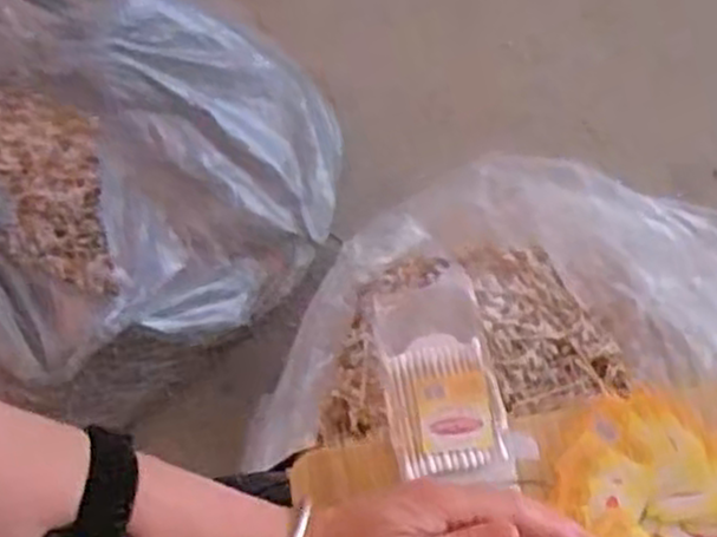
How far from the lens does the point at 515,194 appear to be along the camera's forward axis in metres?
0.893

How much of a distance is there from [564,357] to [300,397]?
0.861 feet

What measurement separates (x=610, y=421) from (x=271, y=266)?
0.555m

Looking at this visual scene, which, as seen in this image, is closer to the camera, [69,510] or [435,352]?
[69,510]

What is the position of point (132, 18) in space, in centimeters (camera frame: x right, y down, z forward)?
(-20.6, -22.8, 90.0)

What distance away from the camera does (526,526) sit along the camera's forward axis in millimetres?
402

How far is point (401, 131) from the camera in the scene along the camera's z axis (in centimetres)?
126.4

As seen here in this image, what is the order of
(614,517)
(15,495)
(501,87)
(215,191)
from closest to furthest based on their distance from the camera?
(15,495) < (614,517) < (215,191) < (501,87)

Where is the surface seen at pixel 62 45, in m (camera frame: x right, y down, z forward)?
(-0.278, -0.207, 0.925)

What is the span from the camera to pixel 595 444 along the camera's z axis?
1.510 feet

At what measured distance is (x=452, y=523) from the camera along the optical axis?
389 millimetres

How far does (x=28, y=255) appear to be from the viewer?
3.137ft

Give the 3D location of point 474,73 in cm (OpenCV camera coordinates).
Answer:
(15.6, -25.4, 122.8)

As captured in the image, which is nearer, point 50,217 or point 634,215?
point 634,215

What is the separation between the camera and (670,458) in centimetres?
45.4

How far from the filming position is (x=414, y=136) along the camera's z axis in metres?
1.259

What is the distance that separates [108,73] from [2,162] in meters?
0.175

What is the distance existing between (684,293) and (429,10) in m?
0.554

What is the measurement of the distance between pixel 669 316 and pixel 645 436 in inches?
16.91

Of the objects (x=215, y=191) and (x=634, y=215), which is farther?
(x=215, y=191)

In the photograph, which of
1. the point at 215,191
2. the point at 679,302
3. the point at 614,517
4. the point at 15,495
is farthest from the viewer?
the point at 215,191

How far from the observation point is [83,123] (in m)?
0.958

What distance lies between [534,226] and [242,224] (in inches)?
11.67
